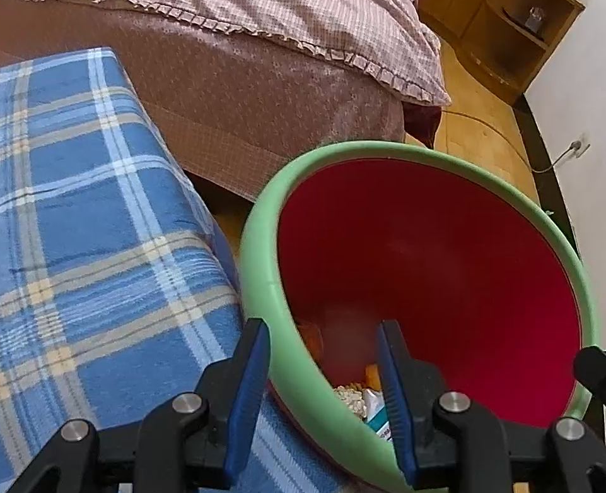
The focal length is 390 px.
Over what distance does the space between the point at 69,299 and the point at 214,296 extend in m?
0.075

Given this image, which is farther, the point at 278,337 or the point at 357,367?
the point at 357,367

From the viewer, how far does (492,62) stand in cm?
203.4

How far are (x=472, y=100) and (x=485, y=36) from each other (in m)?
0.630

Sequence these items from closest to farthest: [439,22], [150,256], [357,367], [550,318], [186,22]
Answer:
[150,256] < [550,318] < [357,367] < [186,22] < [439,22]

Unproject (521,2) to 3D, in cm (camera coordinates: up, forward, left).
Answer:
(148.9, 174.8, -132.0)

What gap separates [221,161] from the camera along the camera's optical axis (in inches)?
28.09

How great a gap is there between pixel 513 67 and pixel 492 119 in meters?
0.575

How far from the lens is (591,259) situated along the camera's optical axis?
1048mm

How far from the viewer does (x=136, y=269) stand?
0.602 ft

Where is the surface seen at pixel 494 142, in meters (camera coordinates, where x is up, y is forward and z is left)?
(0.482, 1.612, -0.894)

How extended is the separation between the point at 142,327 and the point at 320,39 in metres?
0.556

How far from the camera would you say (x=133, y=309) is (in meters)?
0.171

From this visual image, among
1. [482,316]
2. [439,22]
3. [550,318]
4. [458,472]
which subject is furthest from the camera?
[439,22]

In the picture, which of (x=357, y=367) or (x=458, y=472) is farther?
(x=357, y=367)

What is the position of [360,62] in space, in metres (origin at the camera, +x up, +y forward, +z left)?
(0.293, 0.566, -0.089)

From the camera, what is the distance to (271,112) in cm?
63.0

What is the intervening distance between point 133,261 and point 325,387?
11.4cm

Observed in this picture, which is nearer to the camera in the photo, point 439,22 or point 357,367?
point 357,367

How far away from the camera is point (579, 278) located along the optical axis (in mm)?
233

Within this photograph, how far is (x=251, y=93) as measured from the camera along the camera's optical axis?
0.614m

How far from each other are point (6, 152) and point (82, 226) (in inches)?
3.66

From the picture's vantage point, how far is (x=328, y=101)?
604mm
